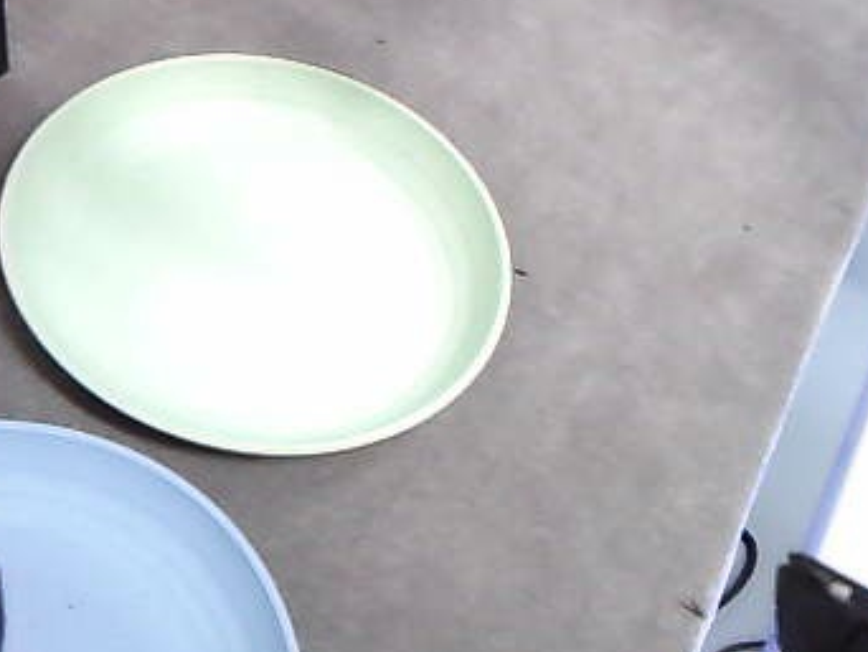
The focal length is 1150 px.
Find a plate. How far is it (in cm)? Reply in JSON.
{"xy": [257, 257], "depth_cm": 47.4}
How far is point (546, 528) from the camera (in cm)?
43.3
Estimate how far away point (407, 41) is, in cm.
57.2
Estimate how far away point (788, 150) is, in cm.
58.3
